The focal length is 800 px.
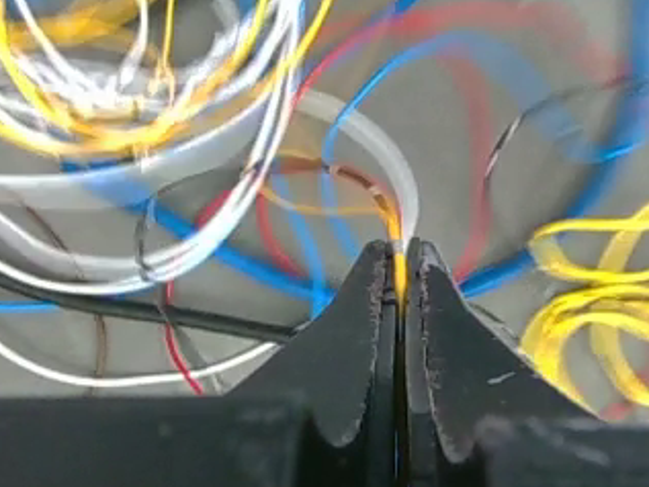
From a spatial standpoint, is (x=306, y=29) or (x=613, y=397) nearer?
(x=306, y=29)

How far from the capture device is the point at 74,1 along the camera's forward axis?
265 mm

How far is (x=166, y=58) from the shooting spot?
10.73 inches

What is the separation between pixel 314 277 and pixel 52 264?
90 millimetres

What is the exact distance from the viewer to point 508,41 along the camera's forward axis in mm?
304

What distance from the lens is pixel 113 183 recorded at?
0.28 m

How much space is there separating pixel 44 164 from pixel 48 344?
0.200 feet

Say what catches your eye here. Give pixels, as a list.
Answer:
- thin orange wire (392, 215)

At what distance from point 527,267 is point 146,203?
14.6cm

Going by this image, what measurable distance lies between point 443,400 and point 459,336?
21mm

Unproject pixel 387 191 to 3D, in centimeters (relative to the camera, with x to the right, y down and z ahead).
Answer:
(2.4, -2.0, 30.0)

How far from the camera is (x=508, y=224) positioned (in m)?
0.31

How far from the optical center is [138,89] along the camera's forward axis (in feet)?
0.88

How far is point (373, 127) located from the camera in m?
0.30

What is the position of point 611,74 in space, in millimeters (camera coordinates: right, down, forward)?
(117, -69, 314)

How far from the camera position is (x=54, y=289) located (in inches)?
10.97

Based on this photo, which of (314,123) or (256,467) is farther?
(314,123)

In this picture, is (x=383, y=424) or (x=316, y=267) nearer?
(x=383, y=424)
